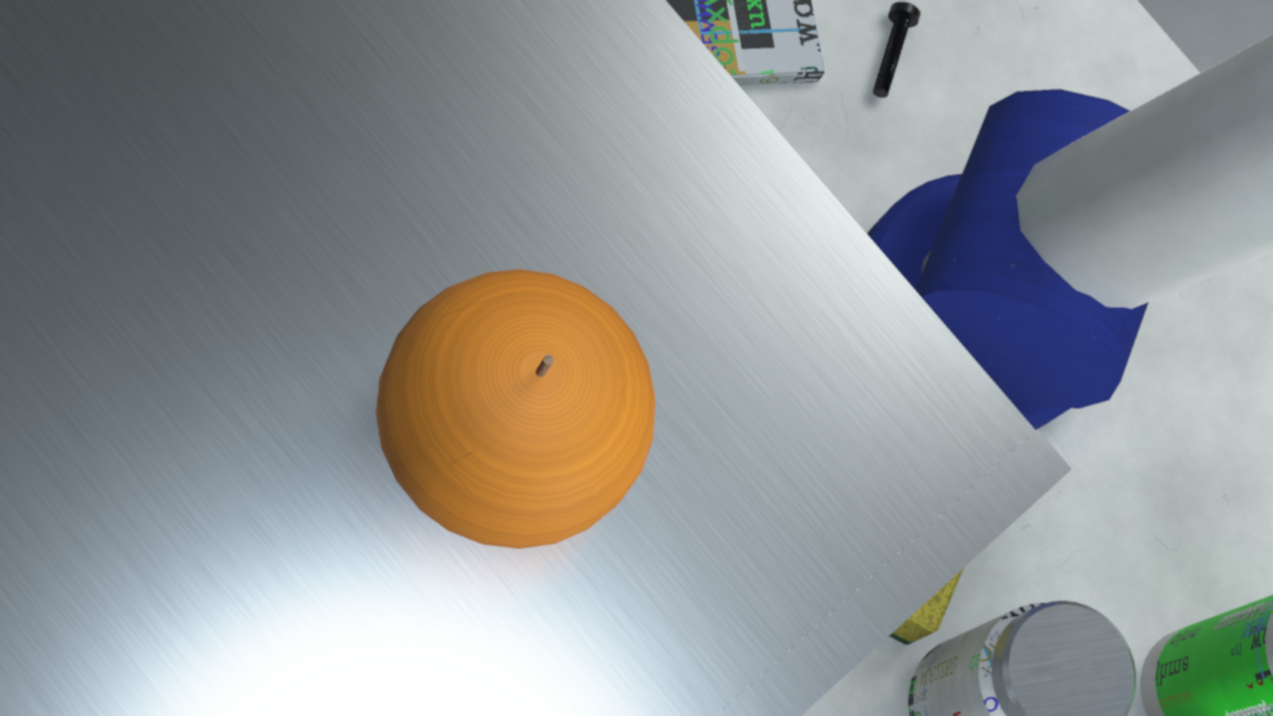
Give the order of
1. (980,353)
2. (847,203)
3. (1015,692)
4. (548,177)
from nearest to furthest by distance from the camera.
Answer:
(548,177), (1015,692), (980,353), (847,203)

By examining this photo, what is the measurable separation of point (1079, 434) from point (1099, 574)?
6.6cm

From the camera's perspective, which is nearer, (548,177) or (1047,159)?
(548,177)

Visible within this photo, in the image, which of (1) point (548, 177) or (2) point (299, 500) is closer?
(2) point (299, 500)

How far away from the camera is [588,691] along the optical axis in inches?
21.48

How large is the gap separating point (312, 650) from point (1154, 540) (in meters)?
0.537

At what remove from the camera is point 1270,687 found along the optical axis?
836 millimetres

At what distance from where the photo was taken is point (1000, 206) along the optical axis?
84.9 centimetres

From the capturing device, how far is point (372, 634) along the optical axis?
537 mm

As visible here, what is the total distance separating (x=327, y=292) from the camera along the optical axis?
561mm

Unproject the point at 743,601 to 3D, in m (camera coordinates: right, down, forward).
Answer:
(0.029, 0.066, 0.563)

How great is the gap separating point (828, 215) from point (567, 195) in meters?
0.077

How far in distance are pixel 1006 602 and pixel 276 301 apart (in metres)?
0.477

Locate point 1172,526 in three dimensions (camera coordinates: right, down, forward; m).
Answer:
(0.249, 0.078, 0.965)

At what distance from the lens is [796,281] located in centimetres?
59.5

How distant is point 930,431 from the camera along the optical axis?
591 mm

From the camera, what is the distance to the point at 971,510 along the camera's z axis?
586mm
